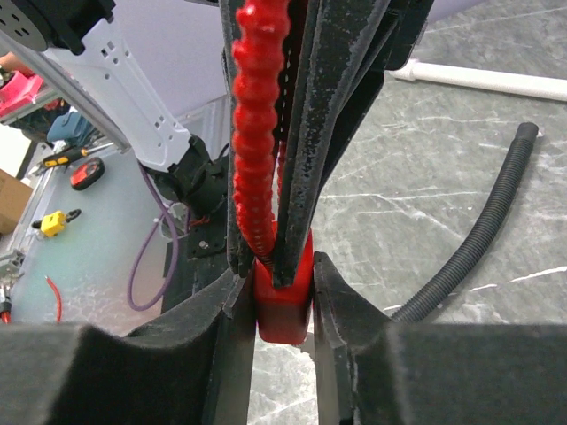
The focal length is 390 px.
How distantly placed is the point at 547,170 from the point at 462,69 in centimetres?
20.7

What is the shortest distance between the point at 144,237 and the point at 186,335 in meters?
0.66

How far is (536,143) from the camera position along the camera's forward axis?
464 mm

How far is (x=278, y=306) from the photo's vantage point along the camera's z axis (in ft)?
0.39

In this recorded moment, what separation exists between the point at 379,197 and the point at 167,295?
34.3cm

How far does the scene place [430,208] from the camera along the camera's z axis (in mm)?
480

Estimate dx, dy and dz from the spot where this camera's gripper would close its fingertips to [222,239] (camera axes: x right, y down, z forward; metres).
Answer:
(-0.092, 0.023, 0.439)

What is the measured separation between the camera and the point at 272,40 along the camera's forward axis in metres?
0.07

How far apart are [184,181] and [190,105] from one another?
0.37 meters

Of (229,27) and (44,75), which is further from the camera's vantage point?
(44,75)

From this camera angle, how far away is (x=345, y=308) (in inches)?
3.45

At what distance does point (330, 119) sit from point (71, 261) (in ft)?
2.57

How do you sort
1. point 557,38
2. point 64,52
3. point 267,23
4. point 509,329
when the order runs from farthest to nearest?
point 557,38
point 64,52
point 267,23
point 509,329

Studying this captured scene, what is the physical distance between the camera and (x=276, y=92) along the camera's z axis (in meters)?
0.07

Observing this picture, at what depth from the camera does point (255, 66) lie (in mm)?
67

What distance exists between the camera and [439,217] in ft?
1.54

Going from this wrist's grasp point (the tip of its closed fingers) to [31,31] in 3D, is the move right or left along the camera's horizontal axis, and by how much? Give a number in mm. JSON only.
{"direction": "left", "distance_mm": 220}

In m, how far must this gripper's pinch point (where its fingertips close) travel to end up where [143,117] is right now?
0.37

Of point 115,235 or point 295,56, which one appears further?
point 115,235

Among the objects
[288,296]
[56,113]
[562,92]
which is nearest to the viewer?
[288,296]

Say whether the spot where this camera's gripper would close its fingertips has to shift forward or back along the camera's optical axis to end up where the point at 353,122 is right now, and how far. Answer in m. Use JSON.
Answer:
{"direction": "back", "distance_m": 0.033}

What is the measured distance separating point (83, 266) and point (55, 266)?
81mm

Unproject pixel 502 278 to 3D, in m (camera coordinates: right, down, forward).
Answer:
(0.234, 0.070, 0.398)

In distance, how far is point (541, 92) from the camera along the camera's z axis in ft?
1.59

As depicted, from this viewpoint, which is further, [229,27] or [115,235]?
[115,235]

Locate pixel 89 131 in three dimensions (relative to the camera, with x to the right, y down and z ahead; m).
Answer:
(-0.489, -0.205, 0.991)

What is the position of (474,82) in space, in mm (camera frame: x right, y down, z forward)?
(278, -189, 542)
